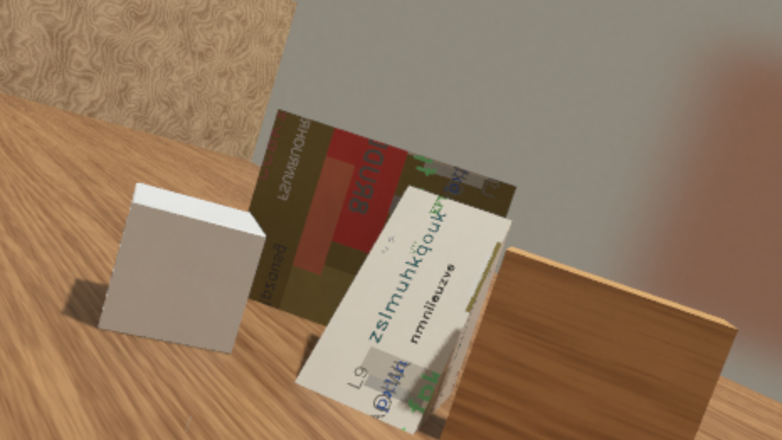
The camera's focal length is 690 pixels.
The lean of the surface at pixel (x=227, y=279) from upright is 0°.
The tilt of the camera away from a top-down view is 85°.
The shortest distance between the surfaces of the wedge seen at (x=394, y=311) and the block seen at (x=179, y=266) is 2.9 cm.
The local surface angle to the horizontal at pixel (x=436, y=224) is 52°.
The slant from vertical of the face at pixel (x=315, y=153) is 0°.
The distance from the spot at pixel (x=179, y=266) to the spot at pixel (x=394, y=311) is 8.5 cm.
